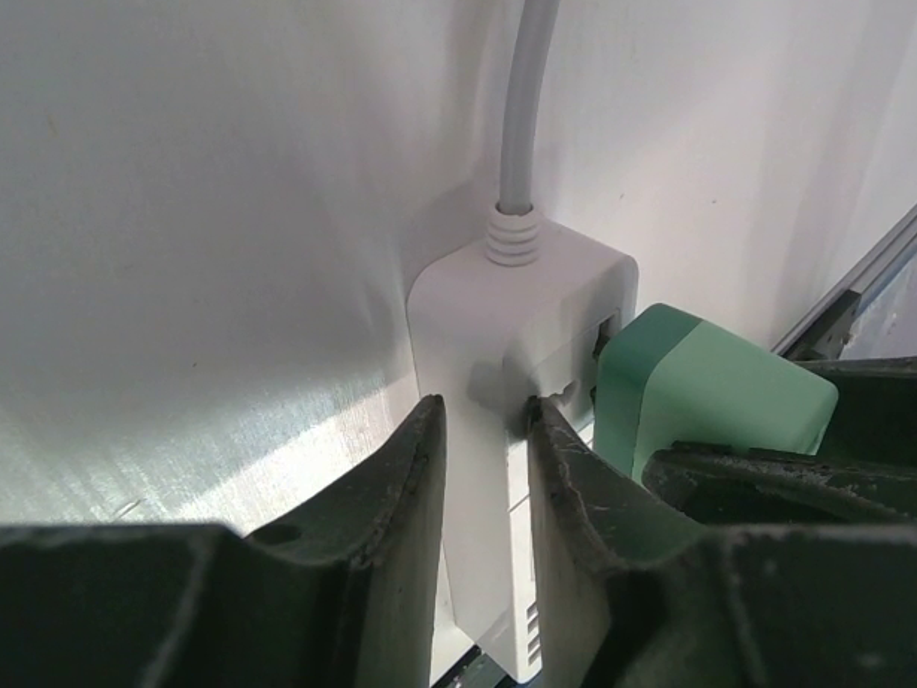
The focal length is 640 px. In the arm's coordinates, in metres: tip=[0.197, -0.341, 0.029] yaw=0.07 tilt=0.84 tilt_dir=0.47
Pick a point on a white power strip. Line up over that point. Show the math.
White power strip: pixel (509, 323)
Spot straight below the gripper: (485, 408)
Gap right in the picture ≈ 0.001 m
Gap up in the picture ≈ 0.027 m
Picture right, in the arm's axes = (cos(yaw), sin(yaw)) = (cos(0.07), sin(0.07)) = (0.998, 0.070)
Picture up, in the arm's axes = (-sin(yaw), cos(yaw)) = (-0.070, 0.998)
Move = gap right · picture right + gap up · picture up = 0.001 · (0.998, 0.070) + 0.027 · (-0.070, 0.998) = (-0.001, 0.027) m
Goal = tip + move = (0.197, -0.341) + (-0.001, 0.027) = (0.196, -0.314) m
Length of the move = √((-0.001)² + 0.027²) = 0.027 m
Lined up to begin with (within 0.02 m)? 0.027 ≥ 0.02, so no
